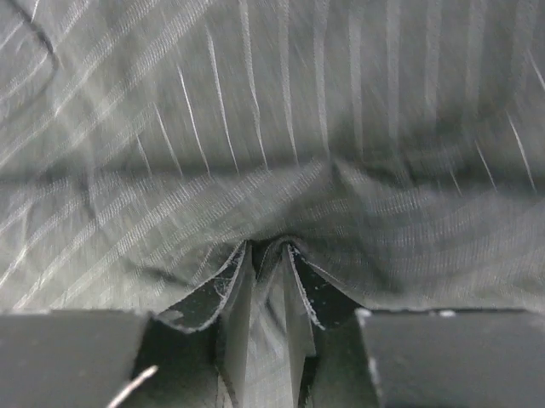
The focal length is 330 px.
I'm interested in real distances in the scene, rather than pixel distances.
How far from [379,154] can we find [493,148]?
0.141 ft

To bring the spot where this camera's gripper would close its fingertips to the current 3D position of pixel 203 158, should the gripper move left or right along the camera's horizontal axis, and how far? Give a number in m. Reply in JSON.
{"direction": "left", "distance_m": 0.028}

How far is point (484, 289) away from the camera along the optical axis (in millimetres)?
144

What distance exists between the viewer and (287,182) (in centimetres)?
14.3

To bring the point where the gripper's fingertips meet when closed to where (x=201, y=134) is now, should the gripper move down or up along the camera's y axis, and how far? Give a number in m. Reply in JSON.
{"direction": "up", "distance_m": 0.050}

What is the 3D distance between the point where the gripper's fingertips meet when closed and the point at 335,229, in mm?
32

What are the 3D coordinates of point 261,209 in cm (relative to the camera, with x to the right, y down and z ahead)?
(-0.4, 0.2, 14.8)

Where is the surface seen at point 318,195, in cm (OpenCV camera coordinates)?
(2.1, -0.4, 14.3)

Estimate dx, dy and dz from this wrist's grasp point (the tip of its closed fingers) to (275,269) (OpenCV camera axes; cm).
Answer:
(0.4, 0.9, 0.7)

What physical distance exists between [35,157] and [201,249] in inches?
3.52

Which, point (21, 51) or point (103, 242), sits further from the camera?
point (103, 242)

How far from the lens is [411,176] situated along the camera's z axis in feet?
0.451

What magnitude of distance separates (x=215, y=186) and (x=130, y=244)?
56 millimetres

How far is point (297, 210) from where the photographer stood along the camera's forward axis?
0.146 m

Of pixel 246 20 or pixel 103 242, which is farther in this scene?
pixel 103 242

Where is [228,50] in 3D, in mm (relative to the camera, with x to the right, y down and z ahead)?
(-16, -59, 126)

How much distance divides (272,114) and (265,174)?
0.084 feet

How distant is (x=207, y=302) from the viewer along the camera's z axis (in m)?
0.084

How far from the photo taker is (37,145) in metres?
0.153

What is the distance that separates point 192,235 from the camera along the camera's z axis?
0.160m

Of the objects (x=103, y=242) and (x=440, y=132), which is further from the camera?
(x=103, y=242)

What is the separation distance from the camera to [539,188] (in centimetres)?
12.7

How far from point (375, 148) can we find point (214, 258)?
3.56 inches

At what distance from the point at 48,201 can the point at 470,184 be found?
19.5 cm

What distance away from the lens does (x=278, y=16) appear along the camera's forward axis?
0.389 feet
